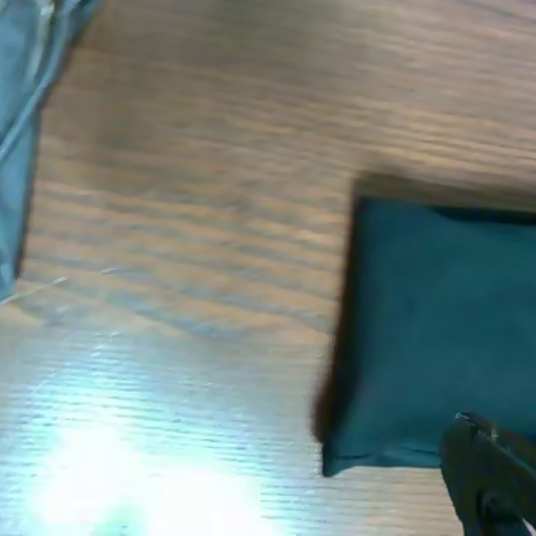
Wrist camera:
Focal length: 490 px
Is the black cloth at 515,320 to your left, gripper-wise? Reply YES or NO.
NO
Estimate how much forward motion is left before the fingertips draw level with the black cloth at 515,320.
16.6 cm
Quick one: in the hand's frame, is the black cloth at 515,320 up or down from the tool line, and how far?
7.7 cm down
